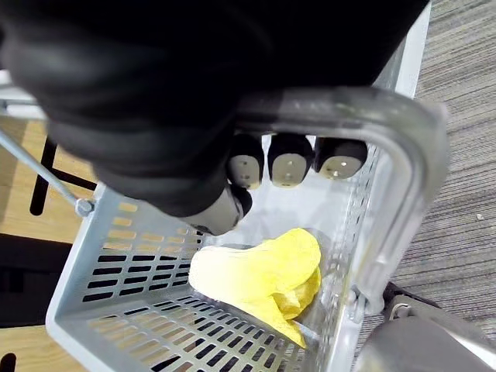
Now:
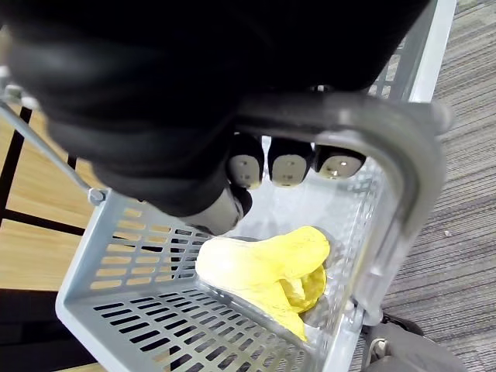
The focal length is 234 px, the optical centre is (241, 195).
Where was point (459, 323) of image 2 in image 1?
[482, 306]
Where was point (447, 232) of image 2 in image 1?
[479, 216]
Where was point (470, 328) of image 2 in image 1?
[493, 311]
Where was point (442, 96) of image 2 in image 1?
[488, 72]
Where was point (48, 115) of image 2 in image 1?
on the gripper
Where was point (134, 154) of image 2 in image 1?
on the gripper
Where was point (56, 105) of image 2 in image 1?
on the gripper
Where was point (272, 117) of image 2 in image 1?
on the gripper
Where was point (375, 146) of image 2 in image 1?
on the gripper
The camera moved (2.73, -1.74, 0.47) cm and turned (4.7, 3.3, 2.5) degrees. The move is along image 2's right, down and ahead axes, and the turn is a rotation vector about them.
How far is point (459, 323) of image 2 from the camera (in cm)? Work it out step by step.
In image 1: (482, 306)
Lens distortion: too large to triangulate
Depth ≈ 44.1 cm
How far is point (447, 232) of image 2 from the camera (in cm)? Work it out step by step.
In image 1: (479, 216)
Lens distortion: small
With the camera's turn undone = (479, 216) rotated by (-4.7, -3.3, -2.5) degrees = (456, 224)
Disparity in x = 456 − 447 = 9 px, too small to triangulate
Depth ≈ 47.2 cm
